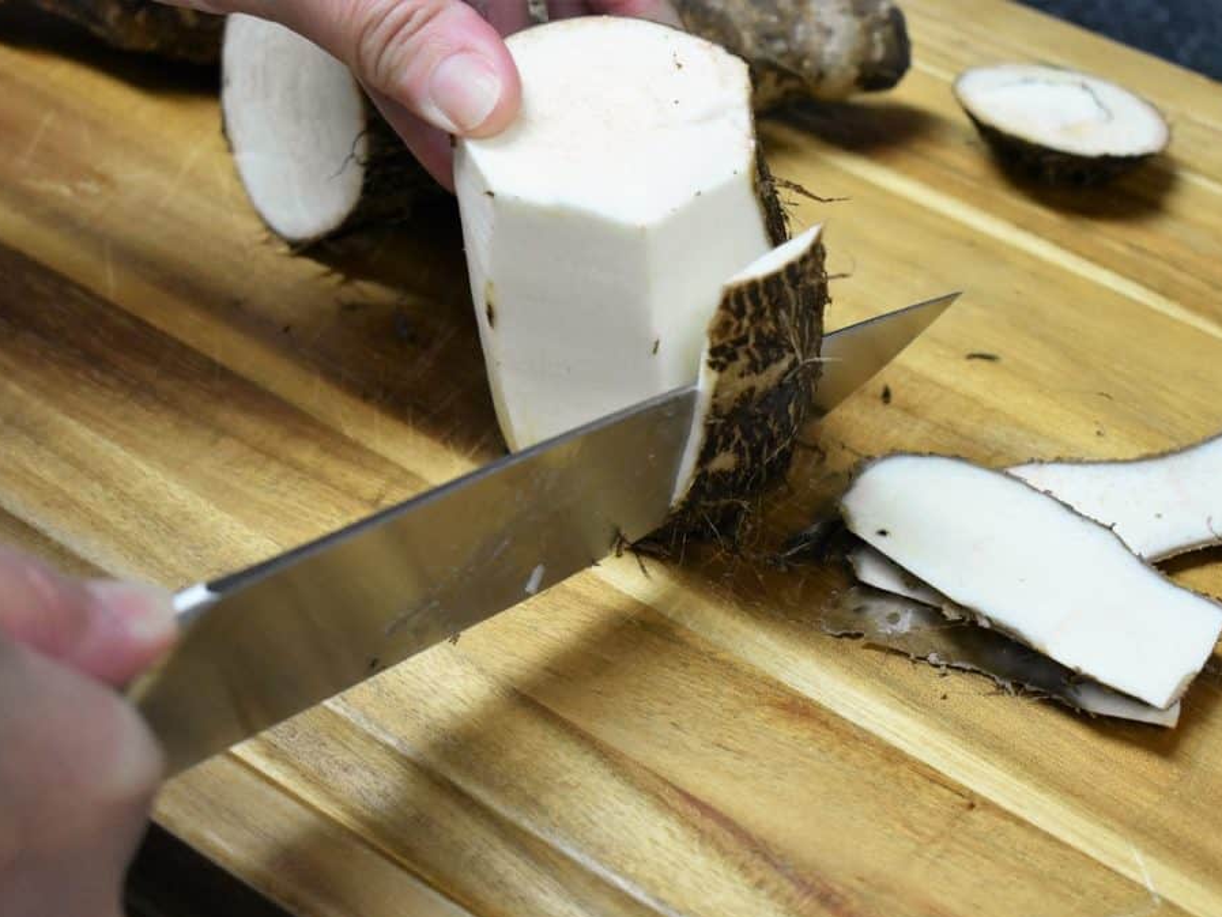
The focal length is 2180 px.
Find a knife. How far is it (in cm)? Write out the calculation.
Pixel: (440, 562)
Edge pixels: (144, 712), (953, 299)
Apparent size = √((953 − 144)² + (712 − 299)²) = 908 px
Real size ≈ 17.4 cm
Distance from the camera = focal length × real size ÷ apparent size = 2180 × 17.4 ÷ 908 = 41.8 cm
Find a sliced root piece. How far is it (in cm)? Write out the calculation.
Pixel: (640, 251)
Edge pixels: (559, 21), (731, 531)
Apparent size = √((731 − 559)² + (531 − 21)²) = 538 px
Real size ≈ 11.0 cm
Distance from the camera = focal length × real size ÷ apparent size = 2180 × 11.0 ÷ 538 = 44.6 cm
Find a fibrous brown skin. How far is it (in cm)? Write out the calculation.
Pixel: (976, 652)
Edge pixels: (837, 604), (1175, 721)
Apparent size = √((1175 − 837)² + (721 − 604)²) = 358 px
Real size ≈ 7.5 cm
Distance from the camera = focal length × real size ÷ apparent size = 2180 × 7.5 ÷ 358 = 45.7 cm
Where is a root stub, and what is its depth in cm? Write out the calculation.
Pixel: (1060, 123)
Edge pixels: (954, 95), (1164, 148)
Apparent size = √((1164 − 954)² + (148 − 95)²) = 217 px
Real size ≈ 5.9 cm
Distance from the camera = focal length × real size ÷ apparent size = 2180 × 5.9 ÷ 217 = 59.3 cm
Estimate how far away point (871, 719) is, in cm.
44.8
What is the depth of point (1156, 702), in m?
0.440
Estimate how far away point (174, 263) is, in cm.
53.8
